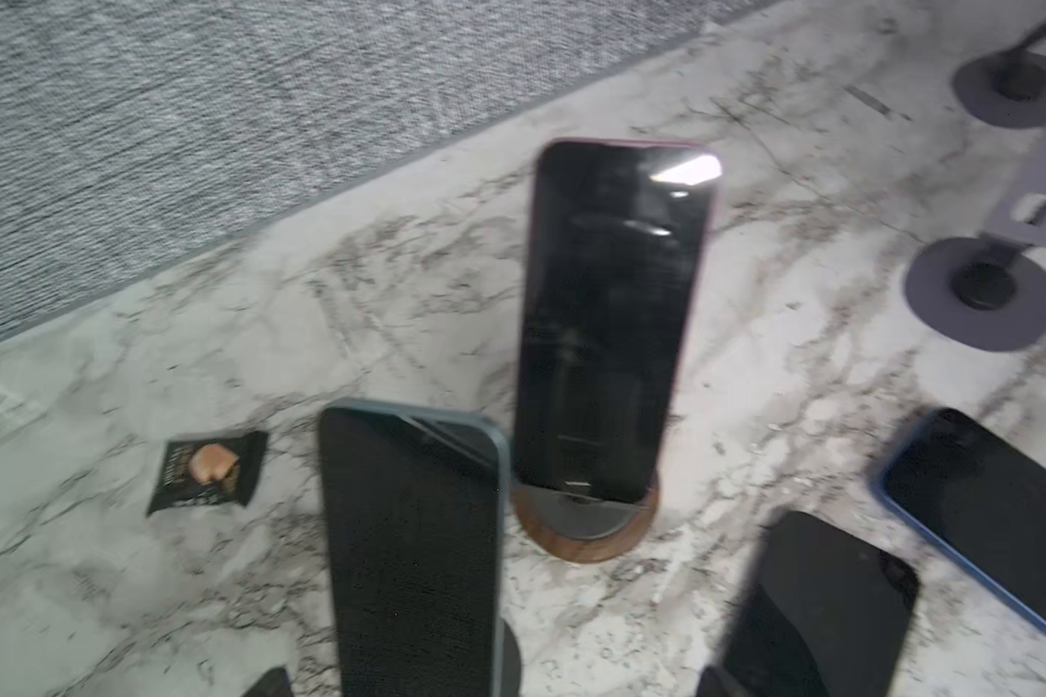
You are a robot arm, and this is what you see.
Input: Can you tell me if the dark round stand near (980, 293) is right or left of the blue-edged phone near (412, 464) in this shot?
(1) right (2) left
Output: 1
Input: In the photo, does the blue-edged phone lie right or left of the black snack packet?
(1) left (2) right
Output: 2
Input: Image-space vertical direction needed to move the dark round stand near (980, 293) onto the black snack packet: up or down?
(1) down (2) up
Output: 1
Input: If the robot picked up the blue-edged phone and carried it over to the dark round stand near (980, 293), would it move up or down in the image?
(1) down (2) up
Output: 2
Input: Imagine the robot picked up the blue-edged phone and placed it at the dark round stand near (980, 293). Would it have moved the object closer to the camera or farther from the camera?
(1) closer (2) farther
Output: 2
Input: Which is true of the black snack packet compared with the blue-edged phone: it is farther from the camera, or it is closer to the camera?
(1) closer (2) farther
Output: 2
